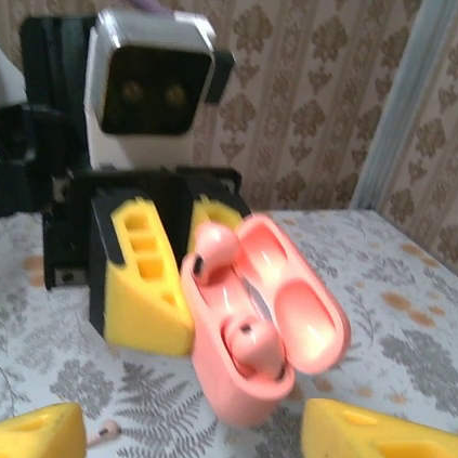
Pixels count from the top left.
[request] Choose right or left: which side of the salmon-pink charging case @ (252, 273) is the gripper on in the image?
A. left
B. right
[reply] A. left
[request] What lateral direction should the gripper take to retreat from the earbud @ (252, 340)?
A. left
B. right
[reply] A. left
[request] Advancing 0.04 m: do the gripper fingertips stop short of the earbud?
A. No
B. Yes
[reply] A. No
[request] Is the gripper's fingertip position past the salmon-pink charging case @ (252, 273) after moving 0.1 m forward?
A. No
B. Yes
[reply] B. Yes
